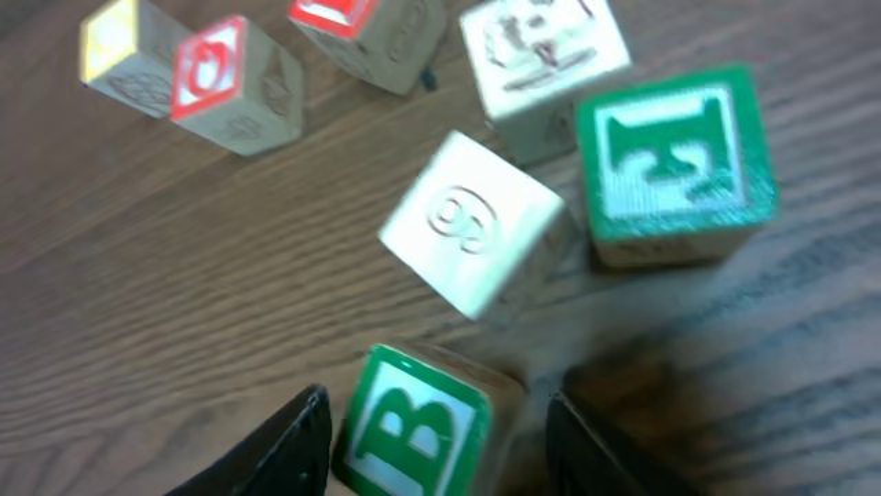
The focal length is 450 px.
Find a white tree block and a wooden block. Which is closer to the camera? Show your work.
White tree block: pixel (478, 229), depth: about 9.2 cm
Wooden block: pixel (237, 97), depth: about 13.2 cm
Comparison: 9.2 < 13.2
Answer: white tree block
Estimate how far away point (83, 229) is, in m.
0.201
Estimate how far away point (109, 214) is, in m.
0.196
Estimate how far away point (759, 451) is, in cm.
9.0
